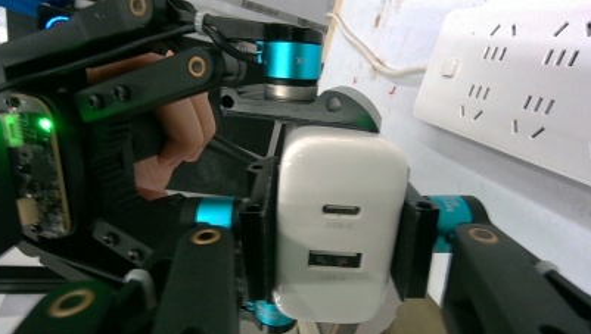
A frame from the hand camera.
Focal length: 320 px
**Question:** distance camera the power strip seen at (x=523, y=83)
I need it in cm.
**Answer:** 18.4 centimetres

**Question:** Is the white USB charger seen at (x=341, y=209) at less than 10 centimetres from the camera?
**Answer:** yes

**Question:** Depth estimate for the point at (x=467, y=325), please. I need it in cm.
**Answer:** 8.2 centimetres

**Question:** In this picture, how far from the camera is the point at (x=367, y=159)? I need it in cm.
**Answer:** 6.1 centimetres

